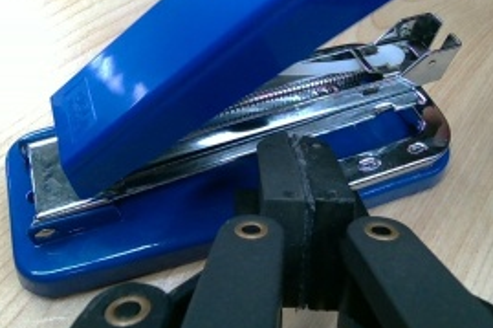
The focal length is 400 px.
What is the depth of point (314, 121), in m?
0.111
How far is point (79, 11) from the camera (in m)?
0.167
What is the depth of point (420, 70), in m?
0.122
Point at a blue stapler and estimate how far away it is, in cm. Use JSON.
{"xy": [211, 77], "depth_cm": 8.0}
